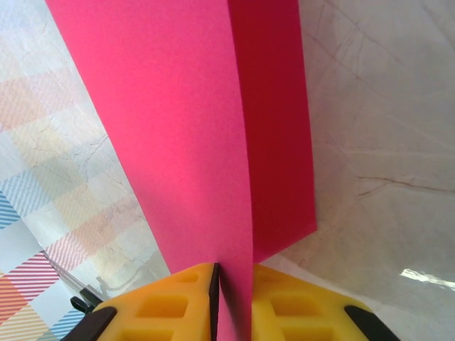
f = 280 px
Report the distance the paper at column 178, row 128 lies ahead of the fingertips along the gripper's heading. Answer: 1.2 cm
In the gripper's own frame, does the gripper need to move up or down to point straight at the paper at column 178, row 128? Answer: up
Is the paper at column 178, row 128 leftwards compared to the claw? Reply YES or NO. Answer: YES
